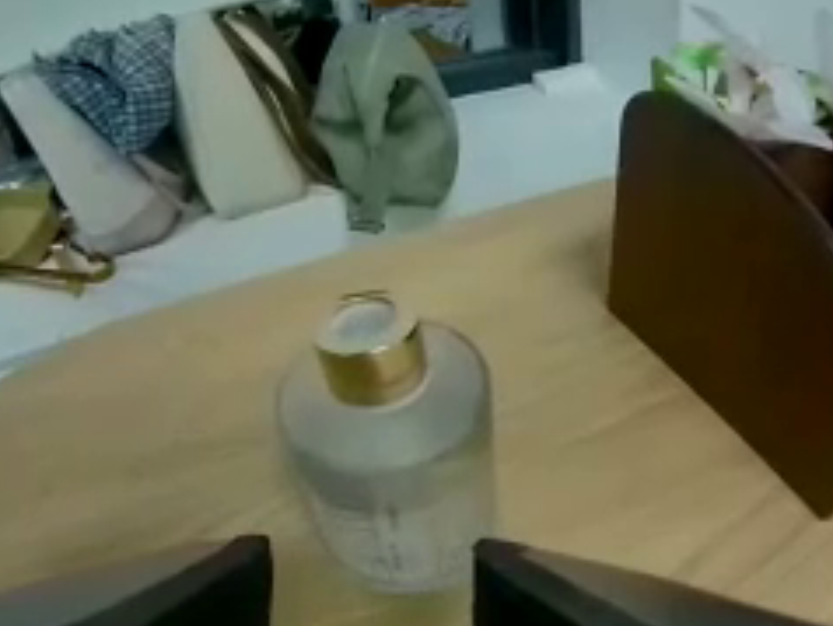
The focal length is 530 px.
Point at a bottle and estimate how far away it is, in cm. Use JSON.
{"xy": [386, 449], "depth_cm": 13.4}
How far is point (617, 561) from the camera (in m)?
0.163
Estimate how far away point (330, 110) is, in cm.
63.5
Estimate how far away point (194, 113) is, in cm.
58.3
